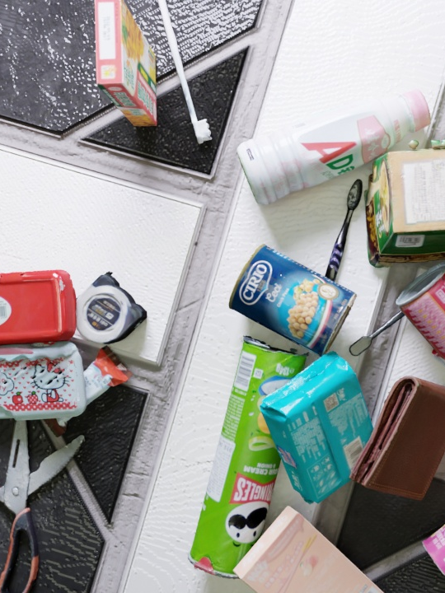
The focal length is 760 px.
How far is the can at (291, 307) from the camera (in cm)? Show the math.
Edges: (241, 271), (342, 326)
True size parallel to the image plane ≈ 11.6 cm
Size in the image = √((342 - 241)² + (326 - 271)²) = 115 px
Distance from the camera = focal length × true size / size in the image = 760 × 11.6 / 115 = 76.7 cm
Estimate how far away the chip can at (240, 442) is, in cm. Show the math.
Edges: (274, 347), (217, 575)
True size parallel to the image plane ≈ 24.2 cm
Size in the image = √((274 - 217)² + (575 - 347)²) = 235 px
Distance from the camera = focal length × true size / size in the image = 760 × 24.2 / 235 = 78.3 cm
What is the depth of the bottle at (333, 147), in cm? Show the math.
Edges: (245, 176), (431, 114)
True size parallel to the image plane ≈ 20.1 cm
Size in the image = √((431 - 245)² + (176 - 114)²) = 196 px
Distance from the camera = focal length × true size / size in the image = 760 × 20.1 / 196 = 77.9 cm
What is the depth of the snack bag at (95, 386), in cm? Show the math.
Edges: (45, 422), (120, 360)
True size parallel to the image plane ≈ 10.4 cm
Size in the image = √((120 - 45)² + (422 - 360)²) = 97 px
Distance from the camera = focal length × true size / size in the image = 760 × 10.4 / 97 = 81.5 cm
